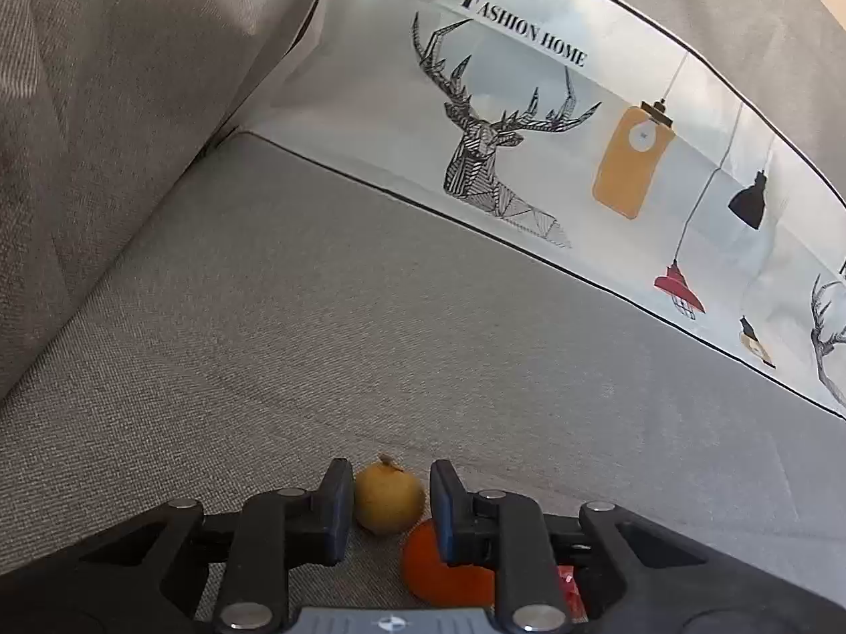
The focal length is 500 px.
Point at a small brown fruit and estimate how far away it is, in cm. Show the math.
Location: (388, 495)
Endpoints: (363, 526), (408, 471)
Apparent span = √((408 − 363)² + (526 − 471)²) = 71 px
Physical span ≈ 2.4 cm
Depth = focal length × physical span ÷ apparent span = 500 × 2.4 ÷ 71 = 16.9 cm
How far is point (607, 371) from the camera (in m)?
0.312
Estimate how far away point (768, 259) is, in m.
0.478
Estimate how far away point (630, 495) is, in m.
0.246
